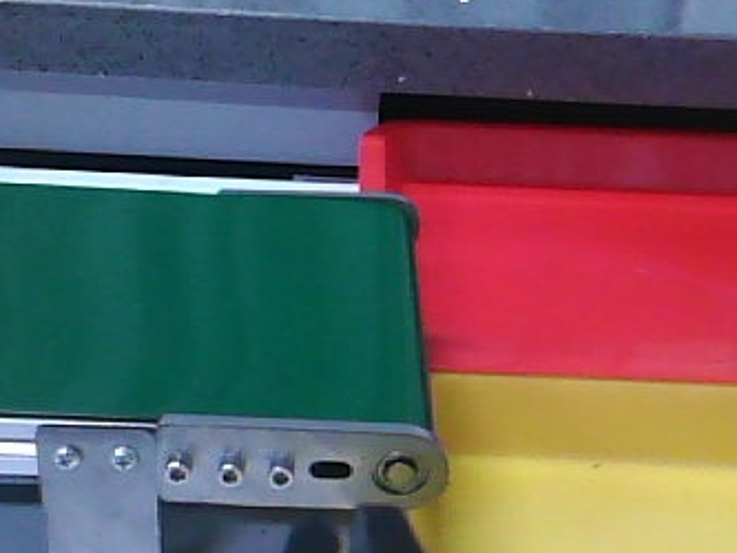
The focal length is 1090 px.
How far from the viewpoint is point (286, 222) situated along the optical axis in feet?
1.36

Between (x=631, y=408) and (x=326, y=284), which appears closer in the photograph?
(x=326, y=284)

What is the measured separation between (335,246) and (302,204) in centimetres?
3.6

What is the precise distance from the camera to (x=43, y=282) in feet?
1.19

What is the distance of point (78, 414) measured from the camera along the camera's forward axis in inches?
11.84

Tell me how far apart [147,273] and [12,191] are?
3.41 inches

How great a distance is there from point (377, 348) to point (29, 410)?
0.10m

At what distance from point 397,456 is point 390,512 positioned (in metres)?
0.19

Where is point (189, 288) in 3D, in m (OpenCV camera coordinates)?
(-0.061, 0.004, 0.366)

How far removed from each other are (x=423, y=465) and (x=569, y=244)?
274mm

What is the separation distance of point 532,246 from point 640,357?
0.349ft

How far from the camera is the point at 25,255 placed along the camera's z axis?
380mm

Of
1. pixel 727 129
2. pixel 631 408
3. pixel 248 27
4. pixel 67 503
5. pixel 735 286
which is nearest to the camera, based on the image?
pixel 67 503

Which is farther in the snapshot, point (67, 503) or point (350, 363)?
point (350, 363)

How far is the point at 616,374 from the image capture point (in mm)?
399

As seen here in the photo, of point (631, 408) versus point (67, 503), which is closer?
point (67, 503)

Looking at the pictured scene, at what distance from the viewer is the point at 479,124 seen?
603 mm

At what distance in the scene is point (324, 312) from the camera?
0.36 meters

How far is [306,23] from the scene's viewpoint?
0.57 m

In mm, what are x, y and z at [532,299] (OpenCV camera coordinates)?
(75, 11, 504)

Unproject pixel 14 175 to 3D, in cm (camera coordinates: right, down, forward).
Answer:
(-19.6, -5.6, 60.2)

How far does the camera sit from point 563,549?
359mm

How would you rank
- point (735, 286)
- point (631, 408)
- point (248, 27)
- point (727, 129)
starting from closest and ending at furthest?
point (631, 408), point (735, 286), point (248, 27), point (727, 129)
